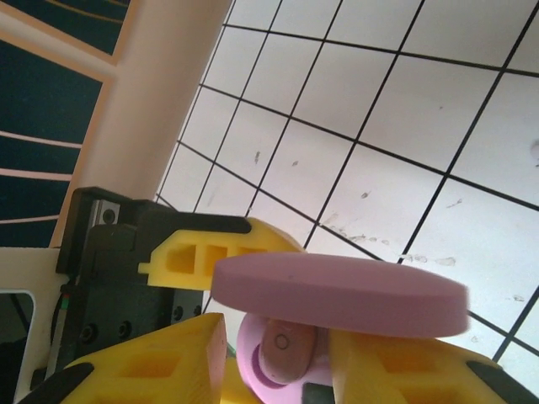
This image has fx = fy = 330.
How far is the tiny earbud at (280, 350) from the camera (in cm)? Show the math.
Actual size ≈ 1.4 cm
Edges: (260, 345), (311, 358)
Size in pixels = √((311 - 260)² + (358 - 345)²) = 53 px
Depth = focal length × actual size / size in pixels = 330 × 1.4 / 53 = 8.7 cm
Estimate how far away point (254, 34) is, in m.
0.481
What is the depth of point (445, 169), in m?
0.305
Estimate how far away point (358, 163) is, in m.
0.358
